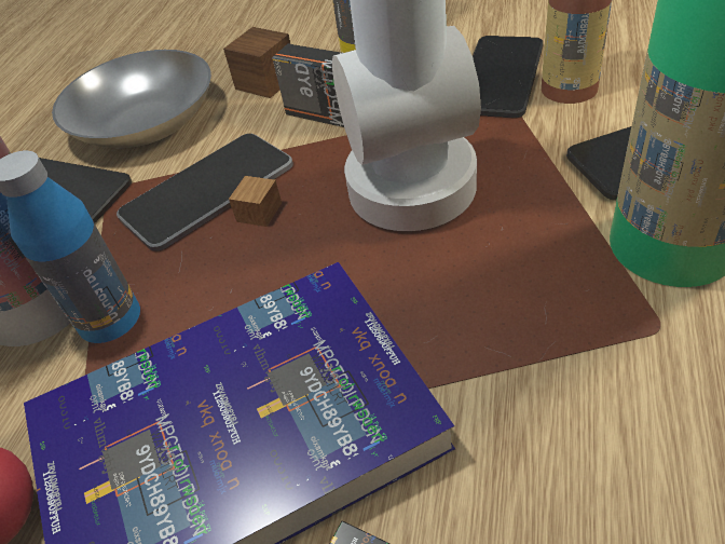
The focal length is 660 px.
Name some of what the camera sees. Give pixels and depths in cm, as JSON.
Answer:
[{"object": "bowl", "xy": [133, 98], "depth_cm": 73.5}, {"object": "phone", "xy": [506, 73], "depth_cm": 67.1}, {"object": "block", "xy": [256, 201], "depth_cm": 55.2}]

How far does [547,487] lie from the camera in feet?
1.259

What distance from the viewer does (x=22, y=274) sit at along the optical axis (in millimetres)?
469

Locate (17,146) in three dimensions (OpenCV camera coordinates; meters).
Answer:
(-0.372, -0.136, 0.709)

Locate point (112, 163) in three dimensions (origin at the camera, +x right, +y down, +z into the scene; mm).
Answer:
(-252, -109, 664)

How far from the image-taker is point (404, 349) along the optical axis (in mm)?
462

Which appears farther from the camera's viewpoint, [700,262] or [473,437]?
[700,262]

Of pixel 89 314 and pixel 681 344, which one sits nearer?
pixel 681 344

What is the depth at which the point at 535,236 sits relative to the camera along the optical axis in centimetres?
52.1

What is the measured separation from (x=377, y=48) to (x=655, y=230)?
8.78 inches

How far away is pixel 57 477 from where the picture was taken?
39.3 cm

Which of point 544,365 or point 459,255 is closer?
point 544,365

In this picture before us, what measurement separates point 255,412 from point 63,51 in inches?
26.23

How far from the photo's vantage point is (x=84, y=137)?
0.628 metres

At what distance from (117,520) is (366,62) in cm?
33.3

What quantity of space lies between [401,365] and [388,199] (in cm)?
15.5

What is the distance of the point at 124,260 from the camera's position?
560 millimetres

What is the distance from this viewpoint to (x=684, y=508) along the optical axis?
1.202 ft
